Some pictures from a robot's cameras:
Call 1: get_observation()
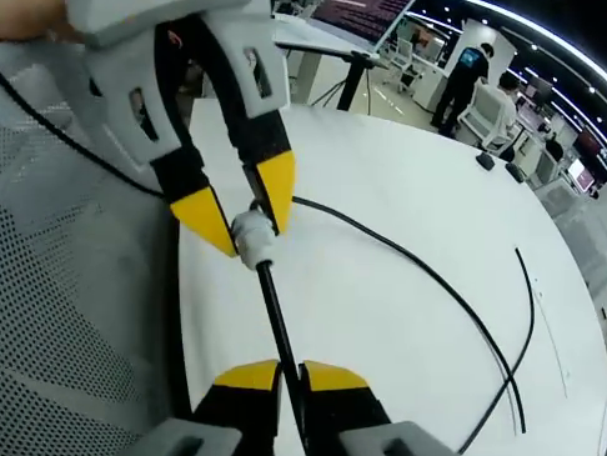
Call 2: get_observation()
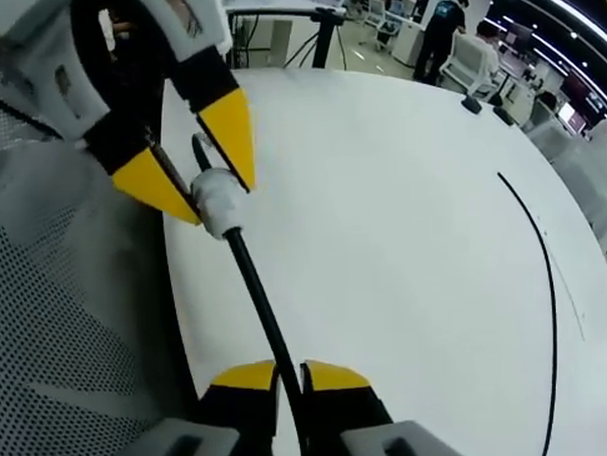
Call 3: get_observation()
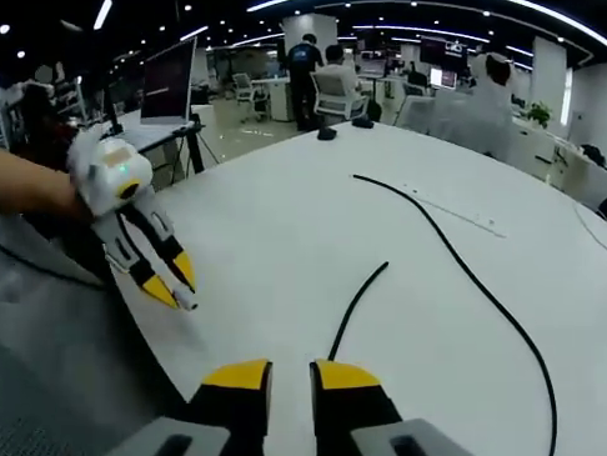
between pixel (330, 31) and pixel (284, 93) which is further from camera Pixel (330, 31).
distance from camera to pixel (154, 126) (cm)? About 71.0 centimeters.
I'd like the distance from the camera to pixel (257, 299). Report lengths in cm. About 34.6 centimeters.
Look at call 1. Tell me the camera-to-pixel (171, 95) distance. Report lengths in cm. About 9.4 centimeters.
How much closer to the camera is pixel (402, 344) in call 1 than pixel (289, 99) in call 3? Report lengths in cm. 386.7 centimeters.
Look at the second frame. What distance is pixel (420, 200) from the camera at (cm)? About 30.5 centimeters.
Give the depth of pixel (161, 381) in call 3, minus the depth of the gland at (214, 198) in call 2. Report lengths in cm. 13.9 centimeters.
